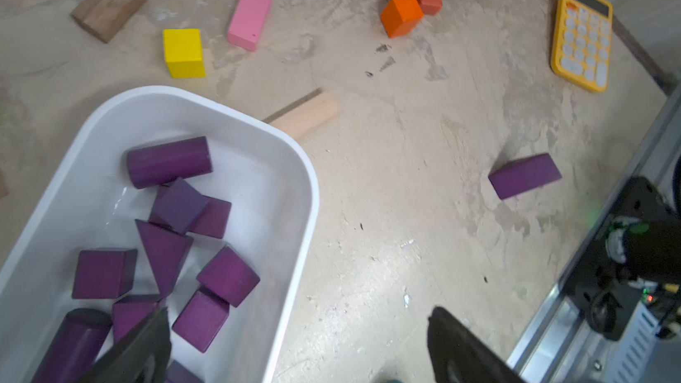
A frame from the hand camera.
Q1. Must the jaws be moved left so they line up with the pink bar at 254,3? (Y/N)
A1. Y

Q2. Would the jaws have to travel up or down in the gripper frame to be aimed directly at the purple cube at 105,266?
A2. down

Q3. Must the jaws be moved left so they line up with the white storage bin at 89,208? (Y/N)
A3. Y

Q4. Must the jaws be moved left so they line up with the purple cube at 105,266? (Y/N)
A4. Y

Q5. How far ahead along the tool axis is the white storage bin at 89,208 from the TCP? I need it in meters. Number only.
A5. 0.098

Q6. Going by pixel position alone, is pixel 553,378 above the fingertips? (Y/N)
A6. N

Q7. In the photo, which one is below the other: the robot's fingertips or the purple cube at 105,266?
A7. the robot's fingertips

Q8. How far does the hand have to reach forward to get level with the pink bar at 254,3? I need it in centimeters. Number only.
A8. 24.9

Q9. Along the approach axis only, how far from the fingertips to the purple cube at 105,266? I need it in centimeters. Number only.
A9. 7.7

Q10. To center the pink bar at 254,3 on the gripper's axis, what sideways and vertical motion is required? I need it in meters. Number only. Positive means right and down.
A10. -0.045, -0.095

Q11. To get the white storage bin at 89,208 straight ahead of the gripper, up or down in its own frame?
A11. down

